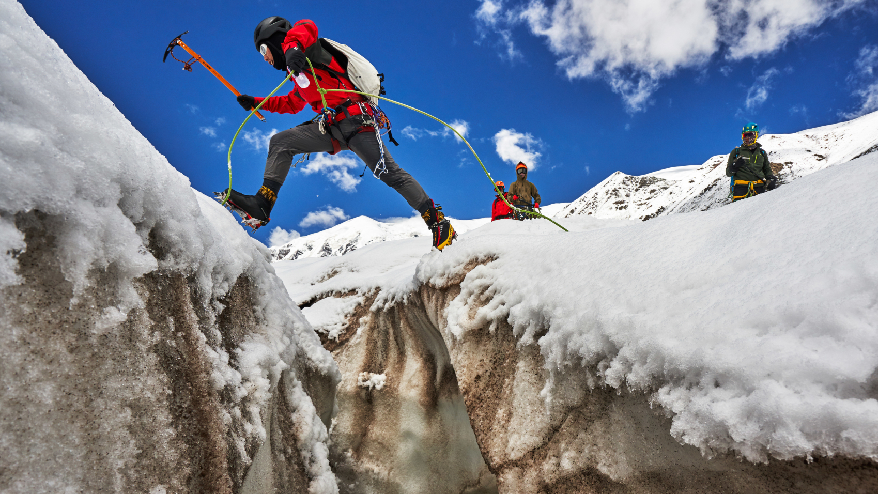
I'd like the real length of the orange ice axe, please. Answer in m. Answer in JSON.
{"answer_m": 0.74}
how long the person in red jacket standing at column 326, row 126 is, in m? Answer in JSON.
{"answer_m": 1.50}
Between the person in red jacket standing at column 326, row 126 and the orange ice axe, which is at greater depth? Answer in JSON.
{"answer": "orange ice axe"}
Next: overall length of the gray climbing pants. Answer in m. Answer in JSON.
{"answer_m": 0.89}
